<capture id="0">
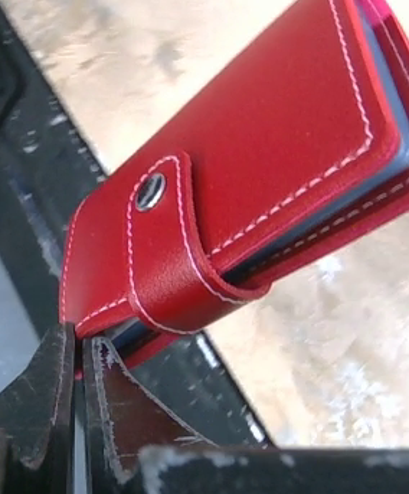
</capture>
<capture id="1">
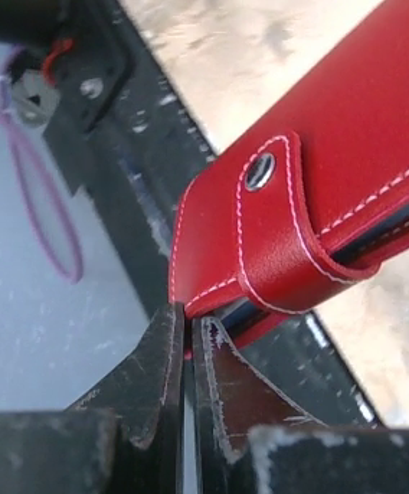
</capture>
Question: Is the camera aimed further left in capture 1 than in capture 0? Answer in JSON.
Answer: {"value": "yes"}

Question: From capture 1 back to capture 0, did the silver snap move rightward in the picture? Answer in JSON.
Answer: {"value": "no"}

